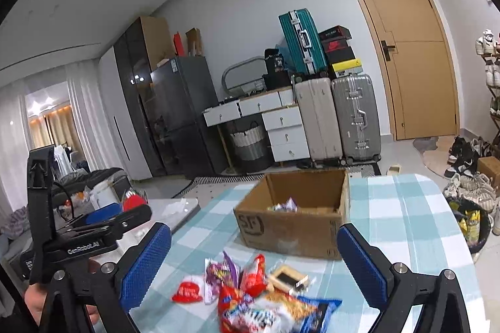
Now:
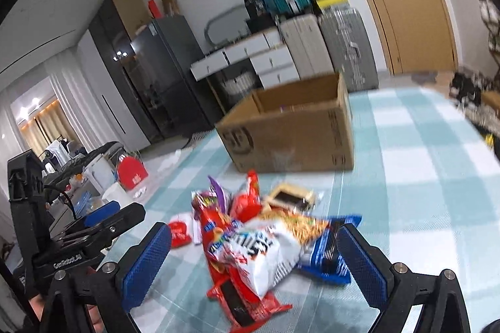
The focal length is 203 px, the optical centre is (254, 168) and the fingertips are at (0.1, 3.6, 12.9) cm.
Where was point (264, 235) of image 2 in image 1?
[271, 314]
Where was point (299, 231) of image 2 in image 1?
[295, 312]
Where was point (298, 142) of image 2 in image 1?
[301, 236]
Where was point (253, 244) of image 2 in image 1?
[263, 319]
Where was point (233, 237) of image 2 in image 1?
[247, 311]
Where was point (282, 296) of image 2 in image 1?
out of view
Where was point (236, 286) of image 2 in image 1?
out of view
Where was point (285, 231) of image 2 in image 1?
[285, 312]
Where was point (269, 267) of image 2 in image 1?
out of view
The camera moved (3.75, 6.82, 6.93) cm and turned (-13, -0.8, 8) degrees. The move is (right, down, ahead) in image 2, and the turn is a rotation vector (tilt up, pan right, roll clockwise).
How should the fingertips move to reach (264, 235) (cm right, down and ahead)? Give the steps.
Same point in image 1: (271, 314)
Lens distortion: too large to triangulate
Depth by eye ≈ 16.9 cm
Right of the camera ≈ 0.9 cm
Down from the camera ≈ 5.8 cm
From the fingertips = (right, down, depth) − fingertips = (0.9, 5.8, 16.9) − (0.1, 3.6, 12.9) = (0.8, 2.2, 4.0) cm
Is that point where the fingertips would close? no
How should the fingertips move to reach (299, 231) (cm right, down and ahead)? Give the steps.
Same point in image 1: (295, 312)
Lens distortion: too large to triangulate
Depth by eye ≈ 17.6 cm
Right of the camera ≈ 4.1 cm
Down from the camera ≈ 5.8 cm
From the fingertips = (right, down, depth) − fingertips = (4.1, 5.8, 17.6) − (0.1, 3.6, 12.9) = (4.0, 2.2, 4.7) cm
Is that point where the fingertips would close? no
